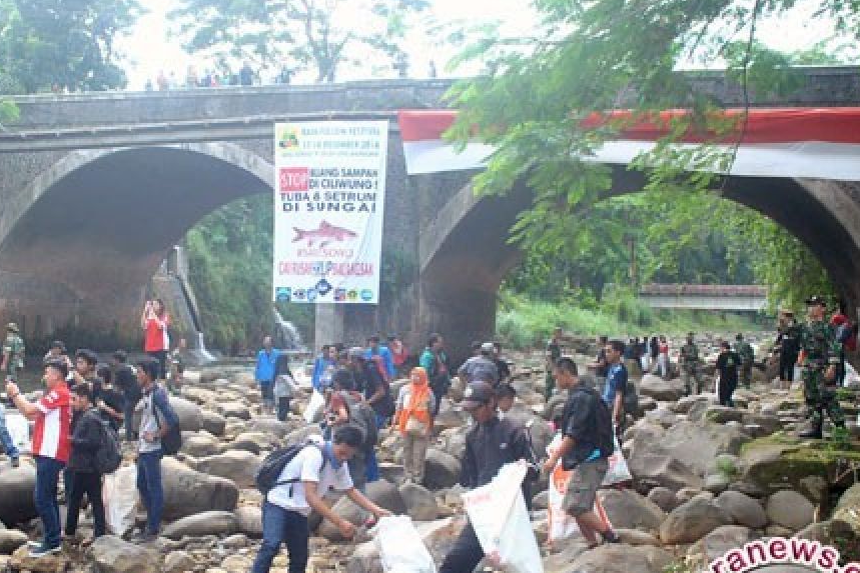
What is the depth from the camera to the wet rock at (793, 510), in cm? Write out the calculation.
Opposite edges: (765, 510), (816, 510)
Physical size across the view: about 36.3 cm
Apparent size = 816 - 765 = 51 px
Focal length: about 990 px
Depth = focal length * physical size / apparent size = 990 * 36.3 / 51 = 704.6 cm
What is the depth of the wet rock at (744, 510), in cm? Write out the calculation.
Opposite edges: (716, 502), (766, 514)
Physical size across the view: about 37.7 cm
Apparent size = sqrt((766 - 716)^2 + (514 - 502)^2) = 51 px
Depth = focal length * physical size / apparent size = 990 * 37.7 / 51 = 731.8 cm
